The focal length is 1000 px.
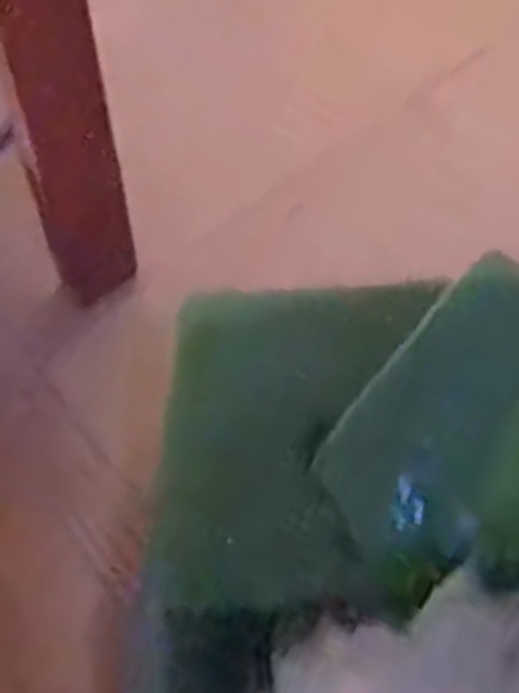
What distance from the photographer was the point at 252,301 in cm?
59.8

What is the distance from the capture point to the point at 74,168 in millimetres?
634

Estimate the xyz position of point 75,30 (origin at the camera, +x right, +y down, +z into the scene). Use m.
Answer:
(-0.107, -0.185, 0.558)

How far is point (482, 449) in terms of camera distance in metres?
0.62

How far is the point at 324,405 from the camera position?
1.959ft

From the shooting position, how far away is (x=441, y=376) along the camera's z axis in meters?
0.61

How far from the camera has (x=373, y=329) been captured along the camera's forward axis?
608 millimetres

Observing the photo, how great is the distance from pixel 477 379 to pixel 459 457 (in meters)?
0.05

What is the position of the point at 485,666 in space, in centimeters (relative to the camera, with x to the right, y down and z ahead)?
(13.0, 18.3, 64.5)

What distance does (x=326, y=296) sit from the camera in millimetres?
607

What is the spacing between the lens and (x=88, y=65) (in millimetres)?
582

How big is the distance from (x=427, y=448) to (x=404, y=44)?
0.59 metres

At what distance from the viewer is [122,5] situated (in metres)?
0.90

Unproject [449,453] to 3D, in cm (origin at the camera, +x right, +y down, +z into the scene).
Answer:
(10.9, 5.9, 61.5)
